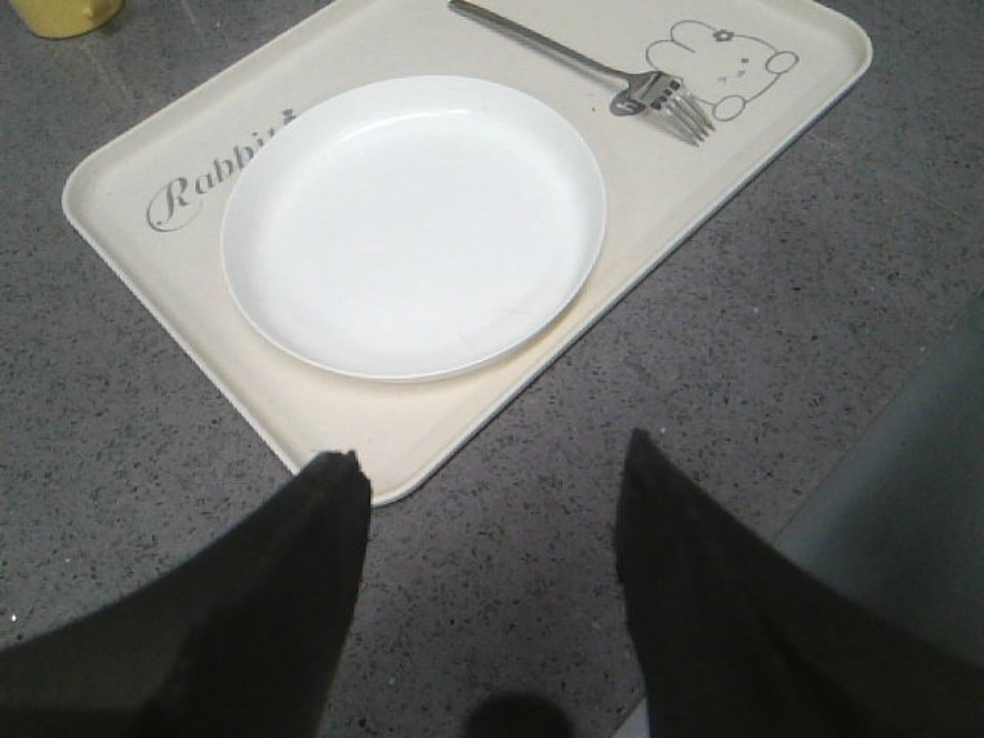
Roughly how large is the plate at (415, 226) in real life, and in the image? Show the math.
Real span: about 18.2 cm
Opposite edges: (222, 229), (603, 229)
Span in the image = 603 - 222 = 381 px
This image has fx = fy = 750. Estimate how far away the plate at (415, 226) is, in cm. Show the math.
Distance = focal length * real span / span in the image = 750 * 18.2 / 381 = 35.8 cm
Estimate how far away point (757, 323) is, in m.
0.335
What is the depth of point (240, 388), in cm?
33.6
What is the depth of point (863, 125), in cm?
38.9
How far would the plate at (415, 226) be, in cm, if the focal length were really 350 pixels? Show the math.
Distance = focal length * real span / span in the image = 350 * 18.2 / 381 = 16.7 cm
